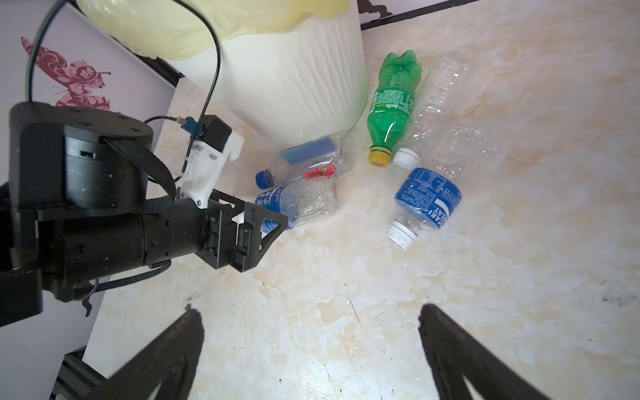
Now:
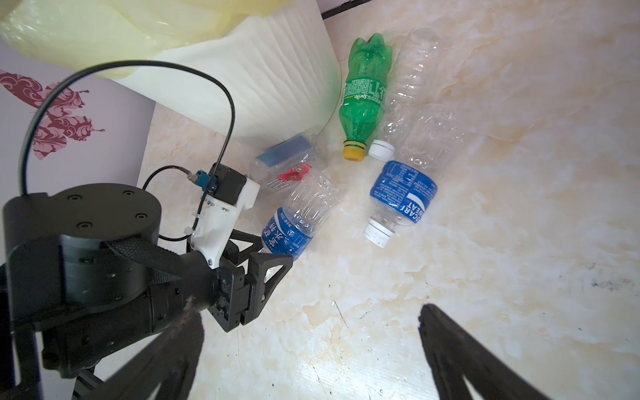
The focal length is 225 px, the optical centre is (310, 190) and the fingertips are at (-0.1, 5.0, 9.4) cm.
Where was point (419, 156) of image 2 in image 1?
[448, 165]
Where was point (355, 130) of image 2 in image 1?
[382, 136]
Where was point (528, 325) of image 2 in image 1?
[541, 334]
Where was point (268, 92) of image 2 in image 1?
[310, 91]
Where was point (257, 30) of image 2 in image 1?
[314, 30]
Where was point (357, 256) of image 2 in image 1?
[375, 257]
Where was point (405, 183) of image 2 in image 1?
[433, 189]
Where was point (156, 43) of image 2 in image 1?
[230, 27]
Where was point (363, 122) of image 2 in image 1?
[391, 130]
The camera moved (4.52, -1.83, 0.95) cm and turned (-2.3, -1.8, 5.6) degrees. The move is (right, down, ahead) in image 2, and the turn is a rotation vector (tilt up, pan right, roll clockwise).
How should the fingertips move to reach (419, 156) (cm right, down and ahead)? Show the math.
Match in image 1: (448, 165)
Lens distortion: small
With the camera's turn undone = (448, 165) rotated by (2.3, 1.8, -5.6) degrees = (455, 141)
Shift in x = 455 - 419 = 36 px
Pixels from centre = 455 - 310 = 145 px
Depth = (focal length × move right - pixels from centre × move ahead) / shift = (225 × 4.52 - 145 × 0.95) / 36 = (1017 - 137.75) / 36 = 879.25 / 36 = 24.4 cm
Right of the camera ≈ 11.9 cm
Down from the camera ≈ -3.5 cm
Offset = (right, down, depth) - fingertips = (11.9, -3.5, 24.4) - (-0.1, 5.0, 9.4) = (12.0, -8.5, 15.0) cm
Would closing now pinch that exact spot? no
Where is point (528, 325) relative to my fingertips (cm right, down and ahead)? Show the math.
Match in image 1: (541, 334)
Lens distortion: small
With the camera's turn undone = (541, 334) rotated by (2.3, 1.8, -5.6) degrees = (563, 303)
Shift in x = 563 - 528 = 35 px
Pixels from centre = 563 - 310 = 253 px
Depth = (focal length × move right - pixels from centre × move ahead) / shift = (225 × 4.52 - 253 × 0.95) / 35 = (1017 - 240.35) / 35 = 776.65 / 35 = 22.2 cm
Right of the camera ≈ 21.6 cm
Down from the camera ≈ 12.6 cm
Offset = (right, down, depth) - fingertips = (21.6, 12.6, 22.2) - (-0.1, 5.0, 9.4) = (21.7, 7.6, 12.8) cm
Would closing now pinch that exact spot? no
